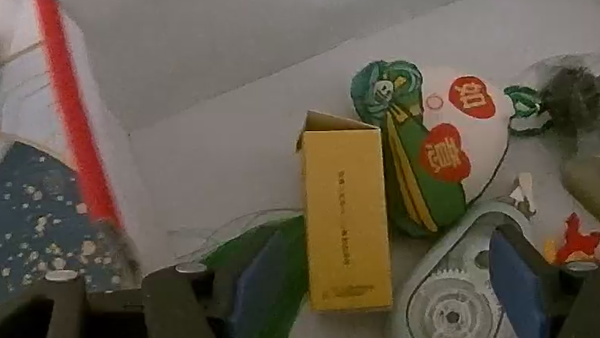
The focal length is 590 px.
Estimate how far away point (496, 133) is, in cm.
24.1
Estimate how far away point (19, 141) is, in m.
0.26
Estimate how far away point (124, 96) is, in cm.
23.9
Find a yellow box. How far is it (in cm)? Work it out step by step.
Pixel: (343, 164)
Edge pixels: (337, 117), (352, 309)
Span in the image = √((352 − 337)² + (309 − 117)²) = 193 px
True span ≈ 7.4 cm
Depth = focal length × true span / span in the image = 590 × 7.4 / 193 = 22.6 cm
